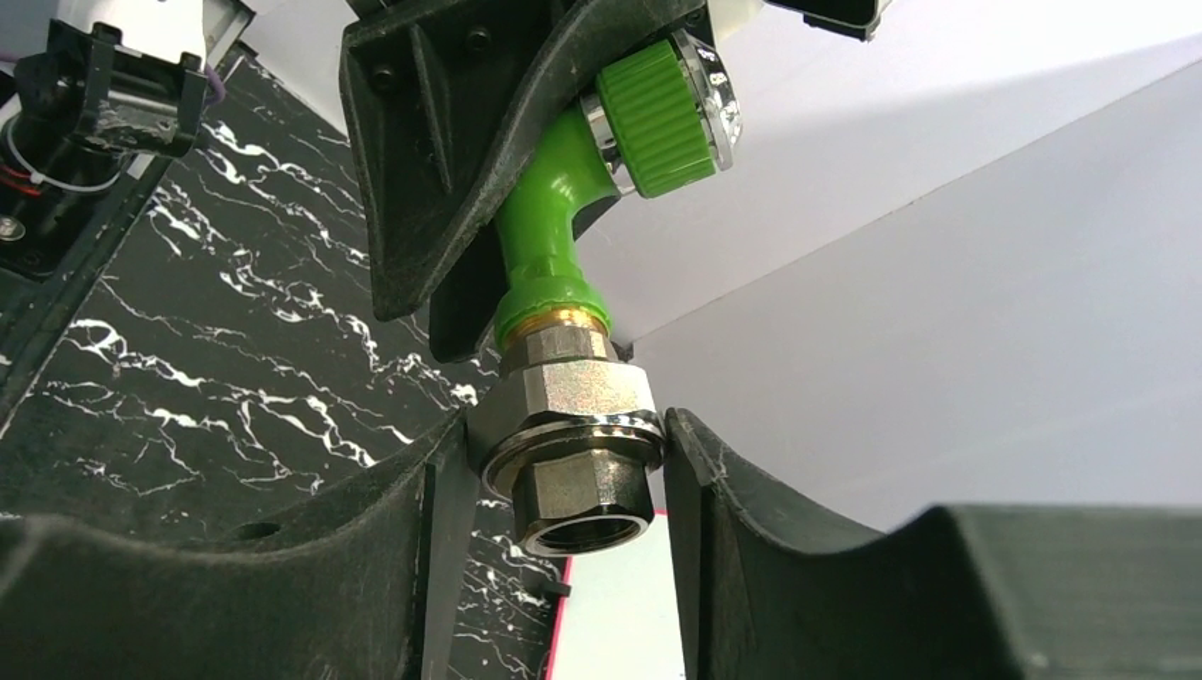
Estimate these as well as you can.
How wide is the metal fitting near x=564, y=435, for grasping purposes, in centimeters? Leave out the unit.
3.8

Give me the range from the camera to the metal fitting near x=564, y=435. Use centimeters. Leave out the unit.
11.4

